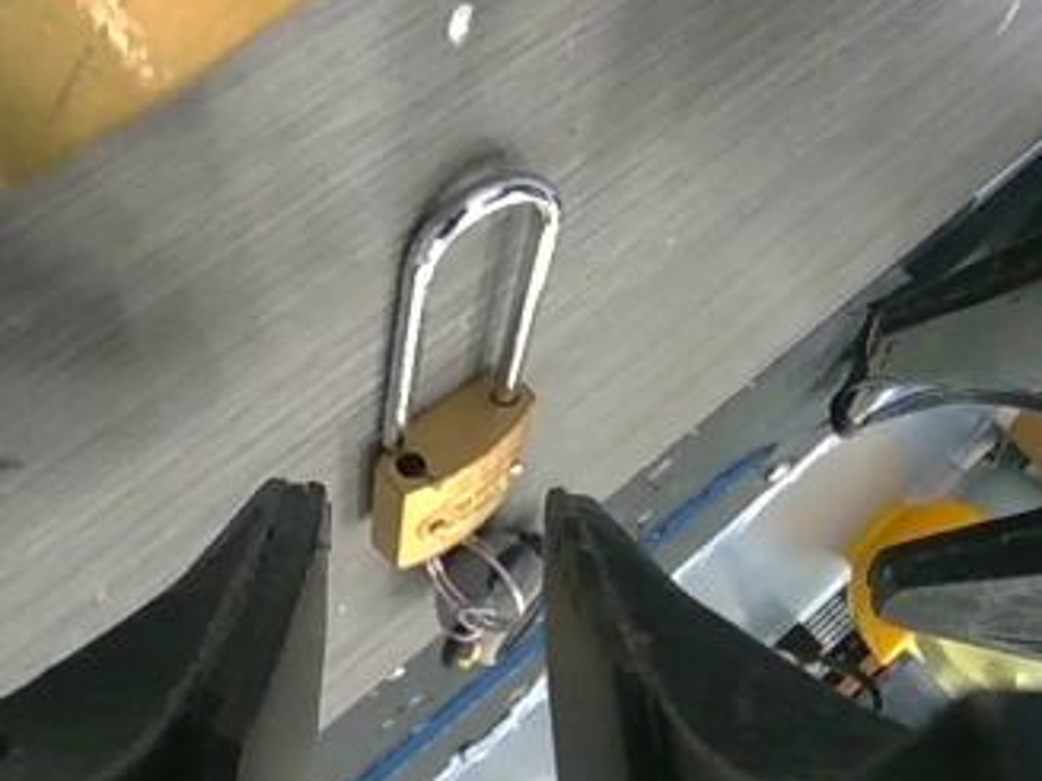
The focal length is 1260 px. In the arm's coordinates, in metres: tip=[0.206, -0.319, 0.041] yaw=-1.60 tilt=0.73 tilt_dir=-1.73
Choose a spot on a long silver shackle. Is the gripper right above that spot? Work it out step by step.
Long silver shackle: pixel (409, 320)
Going straight down, the gripper lands at: (283, 349)
Error right in the image ~ 0.018 m
Error up in the image ~ -0.008 m (measured in the arm's xy plane; from this camera angle, the point appears above the landing spot)
Image right, in the arm's axes = (cos(yaw), sin(yaw)) = (cos(-1.60), sin(-1.60)) = (-0.029, -1.000)
Image up, in the arm's axes = (-sin(yaw), cos(yaw)) = (1.000, -0.029)
Move = error right * image right + error up * image up = 0.018 * (-0.029, -1.000) + (-0.008) * (1.000, -0.029) = (-0.009, -0.018) m
Goal = tip + move = (0.206, -0.319) + (-0.009, -0.018) = (0.197, -0.337) m
Length of the move = sqrt((-0.009)**2 + (-0.018)**2) = 0.02012 m
Lined up (within 0.02 m)? 0.02012 >= 0.02, so no
